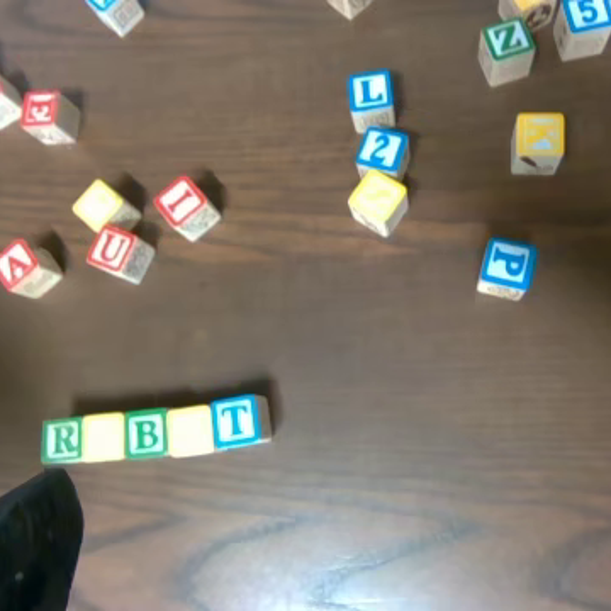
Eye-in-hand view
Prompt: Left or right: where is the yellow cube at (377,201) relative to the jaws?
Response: The yellow cube at (377,201)? right.

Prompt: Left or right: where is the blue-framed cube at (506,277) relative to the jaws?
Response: The blue-framed cube at (506,277)? right.

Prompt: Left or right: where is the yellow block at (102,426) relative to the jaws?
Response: The yellow block at (102,426)? left.

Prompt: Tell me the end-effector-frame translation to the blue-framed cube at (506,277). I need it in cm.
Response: It's 10 centimeters right, 6 centimeters down and 25 centimeters forward.

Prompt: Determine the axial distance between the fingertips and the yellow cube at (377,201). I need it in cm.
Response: Estimated 29 centimeters.

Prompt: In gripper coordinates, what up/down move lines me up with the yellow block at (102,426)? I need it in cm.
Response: The gripper's vertical error to the yellow block at (102,426), expressed in its own frame, is 15 centimeters down.

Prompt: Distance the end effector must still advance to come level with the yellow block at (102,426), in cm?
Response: Roughly 22 centimeters.

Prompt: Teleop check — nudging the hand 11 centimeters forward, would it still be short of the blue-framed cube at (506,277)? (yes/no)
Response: yes

